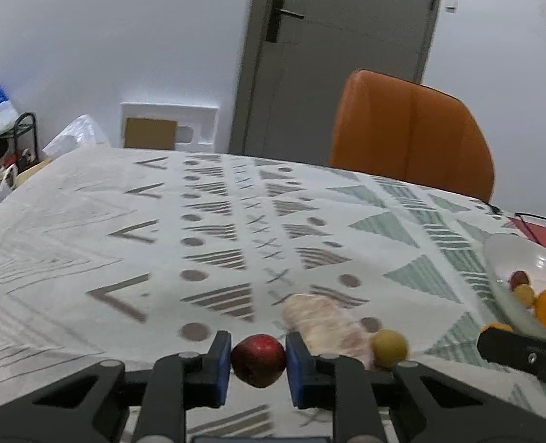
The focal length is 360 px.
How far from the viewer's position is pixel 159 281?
23.8 centimetres

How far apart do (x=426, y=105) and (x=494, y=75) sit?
0.641 meters

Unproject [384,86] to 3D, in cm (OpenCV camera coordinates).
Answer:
(24.9, -30.8, 74.1)

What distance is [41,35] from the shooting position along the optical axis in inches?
49.54

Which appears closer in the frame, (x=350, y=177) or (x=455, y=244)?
(x=455, y=244)

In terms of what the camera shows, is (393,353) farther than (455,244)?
No

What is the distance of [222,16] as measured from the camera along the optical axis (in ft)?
4.538

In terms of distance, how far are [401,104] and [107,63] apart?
1299 mm

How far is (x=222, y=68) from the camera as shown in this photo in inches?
59.09

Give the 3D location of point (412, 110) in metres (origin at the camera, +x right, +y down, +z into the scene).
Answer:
(0.332, -0.269, 0.784)

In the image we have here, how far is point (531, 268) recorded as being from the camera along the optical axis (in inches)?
13.55

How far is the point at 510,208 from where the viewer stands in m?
1.033

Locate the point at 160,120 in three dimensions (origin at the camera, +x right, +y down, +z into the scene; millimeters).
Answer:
(-502, -463, 1524)

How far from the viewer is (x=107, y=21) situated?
1.304 m

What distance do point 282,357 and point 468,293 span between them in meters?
0.257

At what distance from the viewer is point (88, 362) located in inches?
6.76

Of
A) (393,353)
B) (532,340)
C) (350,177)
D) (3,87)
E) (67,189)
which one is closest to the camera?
(532,340)

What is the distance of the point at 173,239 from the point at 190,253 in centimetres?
2.6

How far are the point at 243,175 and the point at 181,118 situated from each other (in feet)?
4.118

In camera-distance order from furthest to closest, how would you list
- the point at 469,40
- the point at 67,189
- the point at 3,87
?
1. the point at 3,87
2. the point at 469,40
3. the point at 67,189

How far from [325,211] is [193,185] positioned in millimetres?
147

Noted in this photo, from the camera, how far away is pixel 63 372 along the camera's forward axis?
160 mm

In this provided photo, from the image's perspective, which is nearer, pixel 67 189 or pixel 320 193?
pixel 67 189
